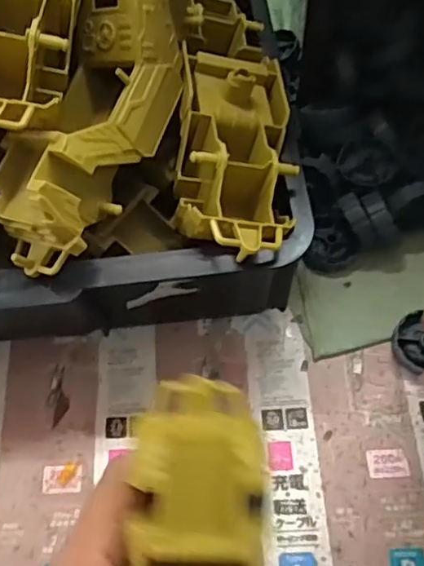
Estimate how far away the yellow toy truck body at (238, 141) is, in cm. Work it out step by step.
Endpoints: (248, 60), (238, 261)
Physical span ≈ 10.8 cm
Span in the image = √((248 − 238)² + (261 − 60)²) = 201 px
Focal length ≈ 620 px
Distance = focal length × physical span ÷ span in the image = 620 × 10.8 ÷ 201 = 33.3 cm
